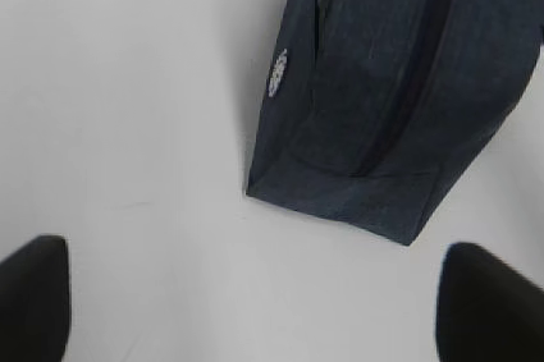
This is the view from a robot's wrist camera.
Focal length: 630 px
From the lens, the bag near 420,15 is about thirty-one centimetres away.
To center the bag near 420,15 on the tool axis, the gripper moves eight centimetres right and one centimetre up.
